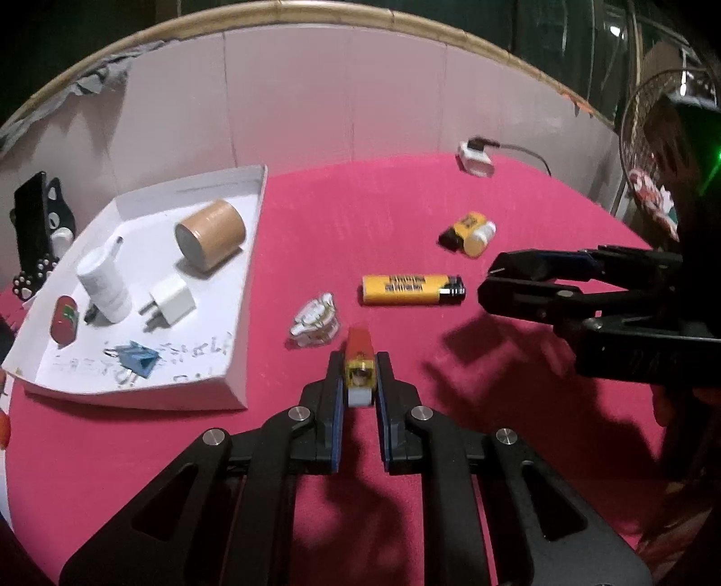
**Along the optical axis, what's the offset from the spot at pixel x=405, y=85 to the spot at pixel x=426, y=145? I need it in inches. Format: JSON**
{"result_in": 3.9}

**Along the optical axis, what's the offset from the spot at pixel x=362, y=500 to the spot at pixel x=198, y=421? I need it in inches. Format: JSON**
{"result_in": 0.9}

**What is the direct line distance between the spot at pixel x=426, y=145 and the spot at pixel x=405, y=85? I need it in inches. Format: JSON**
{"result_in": 5.2}

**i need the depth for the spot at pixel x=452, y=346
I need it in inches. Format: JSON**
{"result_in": 7.1}

